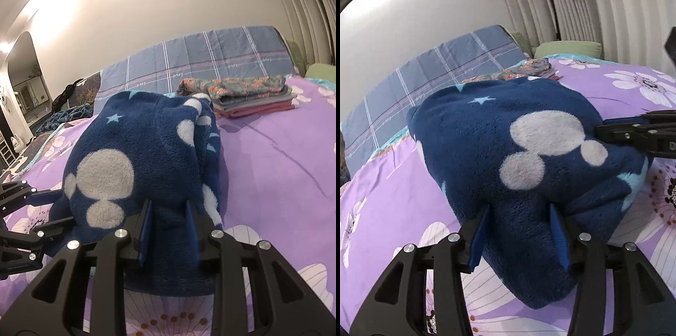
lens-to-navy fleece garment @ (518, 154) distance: 11 cm
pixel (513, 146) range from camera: 12 cm
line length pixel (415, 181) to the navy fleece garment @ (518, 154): 23 cm
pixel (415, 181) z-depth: 26 cm
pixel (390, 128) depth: 72 cm
